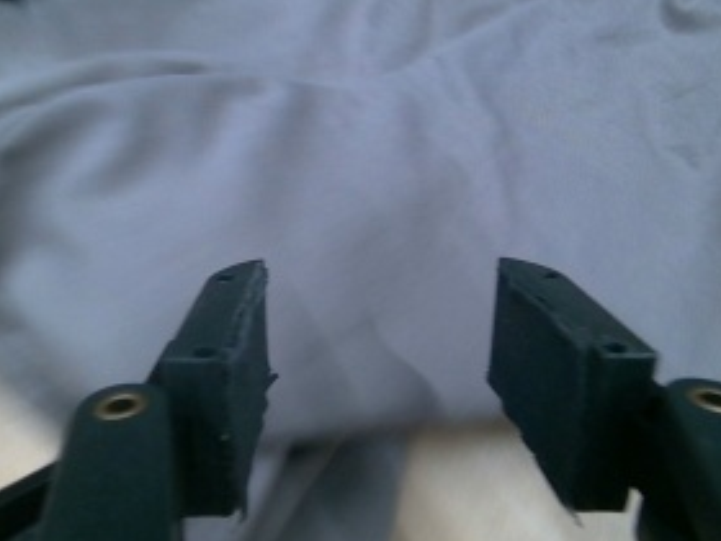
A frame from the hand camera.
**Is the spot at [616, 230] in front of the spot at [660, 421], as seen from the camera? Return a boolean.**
False

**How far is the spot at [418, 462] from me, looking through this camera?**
152 mm.

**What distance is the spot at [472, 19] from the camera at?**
235 mm.

